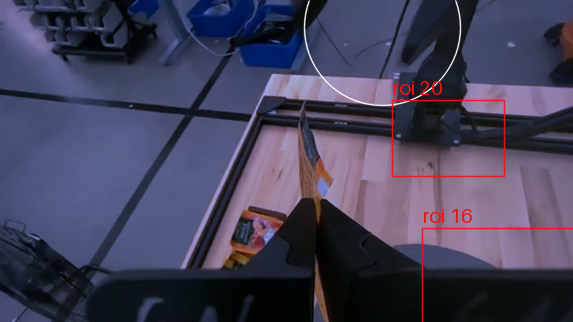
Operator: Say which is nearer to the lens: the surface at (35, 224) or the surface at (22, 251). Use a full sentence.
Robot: Between the surface at (22, 251) and the surface at (35, 224), the nearer to the camera turns out to be the surface at (22, 251).
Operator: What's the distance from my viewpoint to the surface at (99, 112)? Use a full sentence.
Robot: Relative to the camera, the surface at (99, 112) sits at a depth of 2.3 m.
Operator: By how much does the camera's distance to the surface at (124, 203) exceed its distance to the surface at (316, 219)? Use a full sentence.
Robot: From the viewpoint, the surface at (124, 203) is farther than the surface at (316, 219) by approximately 1.6 m.
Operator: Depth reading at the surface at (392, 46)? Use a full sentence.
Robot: The distance between the lens and the surface at (392, 46) is 2.1 m.
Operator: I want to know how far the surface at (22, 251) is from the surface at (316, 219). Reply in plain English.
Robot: Straight-line distance, the surface at (22, 251) to the surface at (316, 219): 1.5 m.
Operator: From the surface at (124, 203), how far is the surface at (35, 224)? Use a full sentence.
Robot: Taking depth into account, the surface at (124, 203) and the surface at (35, 224) are 0.6 m apart.
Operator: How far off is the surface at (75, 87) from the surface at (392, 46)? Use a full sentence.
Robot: The surface at (392, 46) and the surface at (75, 87) sit about 2.7 m from each other.
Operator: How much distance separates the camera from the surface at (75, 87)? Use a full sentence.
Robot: Relative to the camera, the surface at (75, 87) sits at a depth of 2.5 m.
